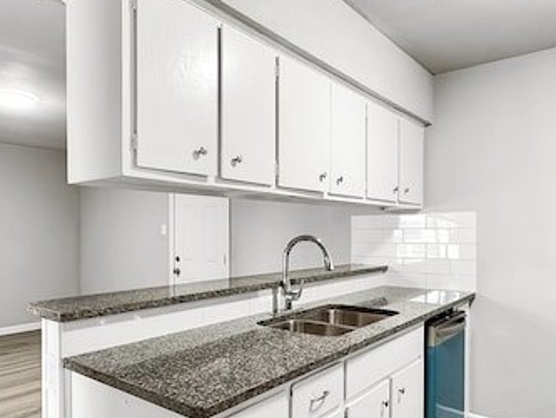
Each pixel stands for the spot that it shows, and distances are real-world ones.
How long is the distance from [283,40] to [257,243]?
2278mm

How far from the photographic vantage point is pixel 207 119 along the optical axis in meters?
1.66

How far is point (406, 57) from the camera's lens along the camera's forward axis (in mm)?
3084

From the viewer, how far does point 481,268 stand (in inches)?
126

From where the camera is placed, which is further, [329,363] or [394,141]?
[394,141]

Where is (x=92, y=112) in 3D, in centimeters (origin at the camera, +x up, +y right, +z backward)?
(31, -63, -149)

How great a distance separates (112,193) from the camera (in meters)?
5.72

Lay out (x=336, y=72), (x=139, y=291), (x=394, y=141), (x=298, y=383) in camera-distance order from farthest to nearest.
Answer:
1. (x=394, y=141)
2. (x=336, y=72)
3. (x=139, y=291)
4. (x=298, y=383)

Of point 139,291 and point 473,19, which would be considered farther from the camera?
point 473,19

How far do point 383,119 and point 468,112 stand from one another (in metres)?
0.81

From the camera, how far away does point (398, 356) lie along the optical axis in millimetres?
2043

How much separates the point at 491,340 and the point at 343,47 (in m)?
2.15

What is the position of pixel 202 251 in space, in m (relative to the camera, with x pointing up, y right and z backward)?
(-0.48, -0.83, -4.78)

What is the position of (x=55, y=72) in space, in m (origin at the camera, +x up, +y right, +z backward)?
(0.99, -1.65, -3.29)

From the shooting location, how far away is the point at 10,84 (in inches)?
137

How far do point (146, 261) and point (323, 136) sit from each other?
3.59m

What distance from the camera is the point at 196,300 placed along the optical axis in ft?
6.02

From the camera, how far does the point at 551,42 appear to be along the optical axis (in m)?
2.99

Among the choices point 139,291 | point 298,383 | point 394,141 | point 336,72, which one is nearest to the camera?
point 298,383

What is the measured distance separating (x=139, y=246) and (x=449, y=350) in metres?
3.88

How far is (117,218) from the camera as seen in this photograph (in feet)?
18.7

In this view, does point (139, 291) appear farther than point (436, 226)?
No

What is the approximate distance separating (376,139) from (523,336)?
5.25ft
